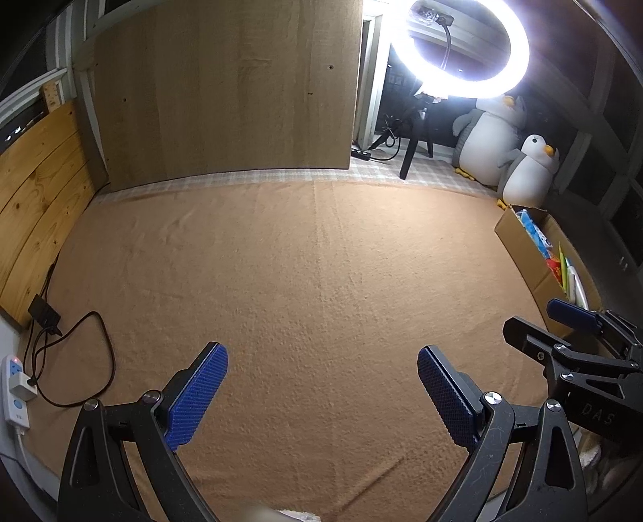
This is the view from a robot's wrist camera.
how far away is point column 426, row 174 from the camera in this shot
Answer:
Depth: 0.502 metres.
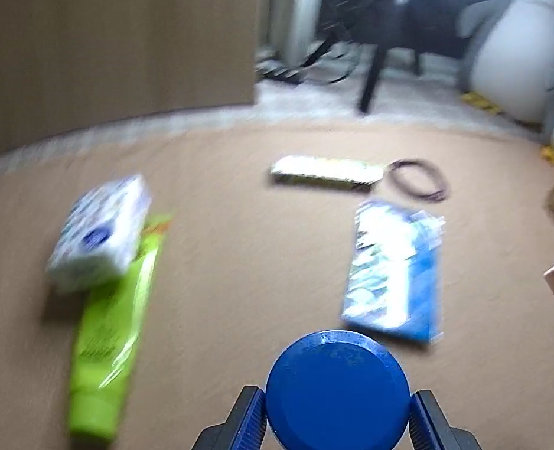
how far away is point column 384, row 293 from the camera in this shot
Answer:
Depth: 0.217 metres.
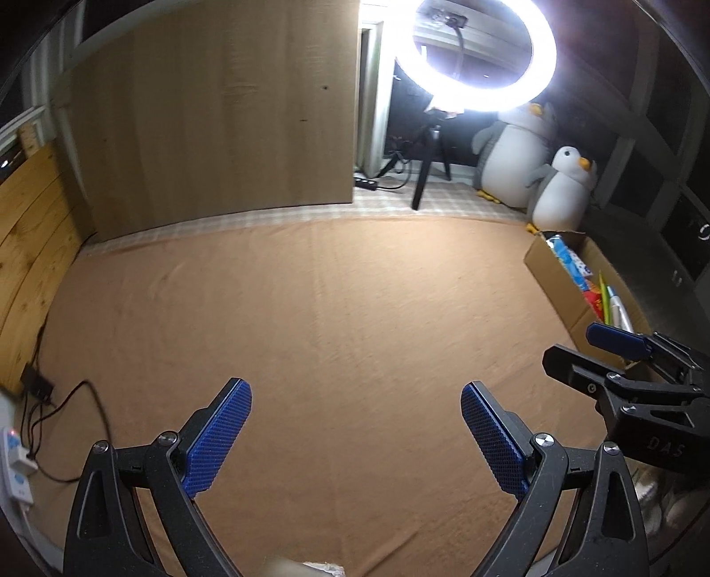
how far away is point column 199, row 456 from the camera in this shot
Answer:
Depth: 0.064 metres.
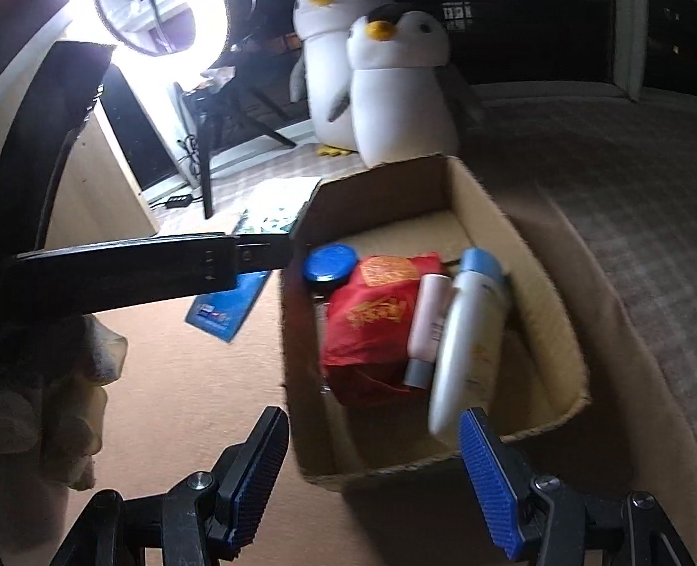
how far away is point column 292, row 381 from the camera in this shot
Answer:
Depth: 0.206 metres.
